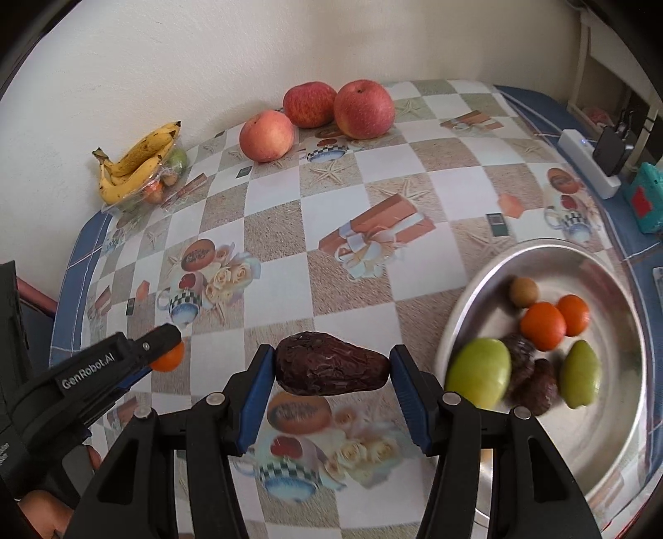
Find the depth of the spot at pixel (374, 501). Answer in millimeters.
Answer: It's about 138 millimeters away.
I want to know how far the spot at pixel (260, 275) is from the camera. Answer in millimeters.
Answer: Somewhere near 235 millimeters.
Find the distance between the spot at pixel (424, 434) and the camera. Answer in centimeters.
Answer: Looks like 6.2 centimeters.
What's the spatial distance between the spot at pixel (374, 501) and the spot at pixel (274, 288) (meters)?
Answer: Approximately 0.202 meters.
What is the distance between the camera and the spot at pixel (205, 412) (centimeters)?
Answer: About 6.3 centimeters.
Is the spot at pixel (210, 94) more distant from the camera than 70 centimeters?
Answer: No
